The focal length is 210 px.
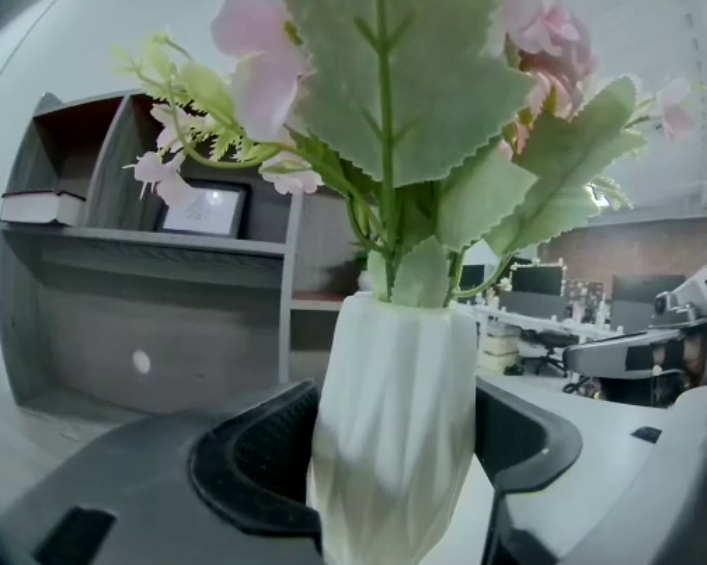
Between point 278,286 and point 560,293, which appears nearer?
point 278,286

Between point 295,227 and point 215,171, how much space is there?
0.24 metres

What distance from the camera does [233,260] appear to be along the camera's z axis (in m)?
0.35

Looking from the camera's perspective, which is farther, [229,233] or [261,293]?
[261,293]

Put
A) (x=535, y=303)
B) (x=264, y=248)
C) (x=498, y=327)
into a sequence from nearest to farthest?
1. (x=264, y=248)
2. (x=535, y=303)
3. (x=498, y=327)

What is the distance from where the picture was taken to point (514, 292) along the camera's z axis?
2.02 meters

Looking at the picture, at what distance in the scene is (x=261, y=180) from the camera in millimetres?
362

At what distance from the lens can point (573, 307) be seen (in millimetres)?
1403

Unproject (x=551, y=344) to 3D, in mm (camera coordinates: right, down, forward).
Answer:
(2631, 867, 2065)

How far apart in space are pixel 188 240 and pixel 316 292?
22.1 cm

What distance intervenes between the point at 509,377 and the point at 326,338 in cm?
278.3

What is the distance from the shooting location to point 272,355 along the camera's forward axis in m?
0.38

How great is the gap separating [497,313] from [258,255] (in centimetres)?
272.6

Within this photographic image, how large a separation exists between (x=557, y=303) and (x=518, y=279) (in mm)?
613

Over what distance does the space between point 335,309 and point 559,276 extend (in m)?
2.36

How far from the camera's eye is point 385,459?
0.225 feet

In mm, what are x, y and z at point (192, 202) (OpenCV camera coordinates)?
(-282, -135, 318)

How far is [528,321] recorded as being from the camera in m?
1.79

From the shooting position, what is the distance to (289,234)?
25.2 cm

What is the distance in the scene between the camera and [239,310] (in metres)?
0.36

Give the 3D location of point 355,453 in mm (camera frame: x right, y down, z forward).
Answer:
(-1, 69, 73)

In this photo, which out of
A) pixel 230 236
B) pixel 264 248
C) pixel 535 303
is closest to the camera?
pixel 264 248

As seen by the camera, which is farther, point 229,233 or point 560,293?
point 560,293
